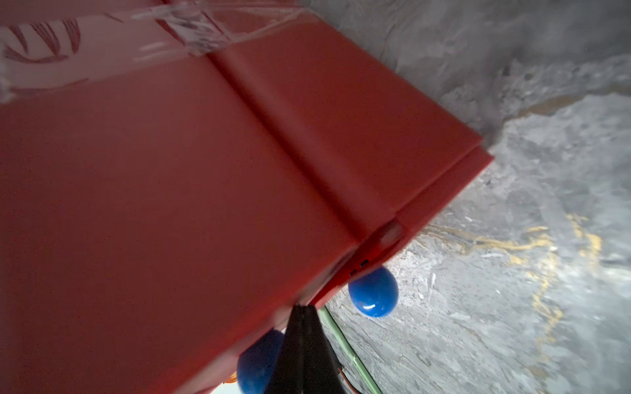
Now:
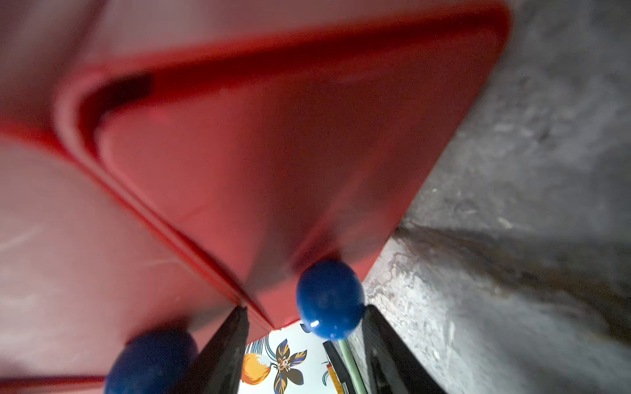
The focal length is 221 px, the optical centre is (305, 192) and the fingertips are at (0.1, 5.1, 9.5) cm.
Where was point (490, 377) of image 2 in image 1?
[457, 298]
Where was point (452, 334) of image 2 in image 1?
[434, 280]
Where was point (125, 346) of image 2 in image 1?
[239, 357]
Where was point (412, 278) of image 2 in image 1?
[405, 253]
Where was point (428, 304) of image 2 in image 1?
[416, 266]
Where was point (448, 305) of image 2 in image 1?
[432, 265]
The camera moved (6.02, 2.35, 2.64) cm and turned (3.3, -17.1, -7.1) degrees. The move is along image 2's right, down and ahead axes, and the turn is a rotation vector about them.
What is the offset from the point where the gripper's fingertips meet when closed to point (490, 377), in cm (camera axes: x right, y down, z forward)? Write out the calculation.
Same point in image 1: (457, 298)
Lens distortion: small
Corrected for the turn = (457, 298) rotated by (-3.3, 17.1, 7.1) degrees = (571, 382)
Disparity in x = 571 - 490 = 81 px
Pixels from centre = 571 - 305 = 266 px
Depth = (focal length * move right - pixels from centre * move ahead) / disparity = (221 * 6.02 - 266 * 2.64) / 81 = (1330.42 - 702.24) / 81 = 628.18 / 81 = 7.8 cm
Right of the camera ≈ 6.5 cm
Down from the camera ≈ 6.1 cm
From the fingertips = (right, down, depth) - fingertips = (6.5, 6.1, 7.8) - (0.1, 5.1, 9.5) = (6.4, 1.0, -1.7) cm
Would the fingertips close on that exact spot? no
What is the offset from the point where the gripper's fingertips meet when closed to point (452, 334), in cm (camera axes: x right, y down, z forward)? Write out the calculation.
Same point in image 1: (434, 280)
Lens distortion: small
Corrected for the turn = (434, 280) rotated by (-3.3, 17.1, 7.1) degrees = (533, 347)
Disparity in x = 533 - 452 = 81 px
Pixels from centre = 533 - 305 = 228 px
Depth = (focal length * move right - pixels from centre * move ahead) / disparity = (221 * 6.02 - 228 * 2.64) / 81 = (1330.42 - 601.92) / 81 = 728.5 / 81 = 9.0 cm
Right of the camera ≈ 6.0 cm
Down from the camera ≈ 5.4 cm
From the fingertips = (right, down, depth) - fingertips = (6.0, 5.4, 9.0) - (0.1, 5.1, 9.5) = (5.9, 0.3, -0.5) cm
Would the fingertips close on that exact spot? no
